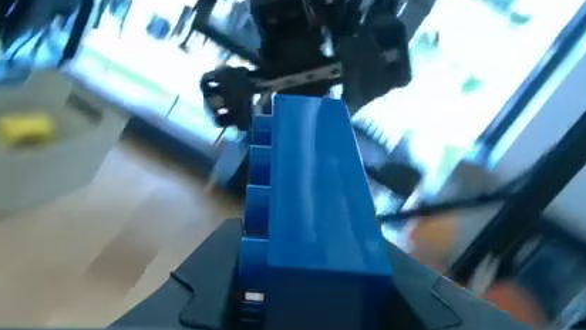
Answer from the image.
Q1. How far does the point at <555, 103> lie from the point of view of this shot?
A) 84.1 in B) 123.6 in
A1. B

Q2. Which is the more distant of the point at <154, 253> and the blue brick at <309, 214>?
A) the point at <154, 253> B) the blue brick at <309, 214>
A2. A

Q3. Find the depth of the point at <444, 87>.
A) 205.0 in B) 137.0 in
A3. B

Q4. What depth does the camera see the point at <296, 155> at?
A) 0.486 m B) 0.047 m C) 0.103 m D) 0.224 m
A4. C

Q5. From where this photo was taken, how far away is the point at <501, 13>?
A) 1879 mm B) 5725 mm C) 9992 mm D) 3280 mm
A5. D

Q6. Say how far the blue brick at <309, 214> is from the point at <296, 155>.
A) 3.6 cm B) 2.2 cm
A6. B

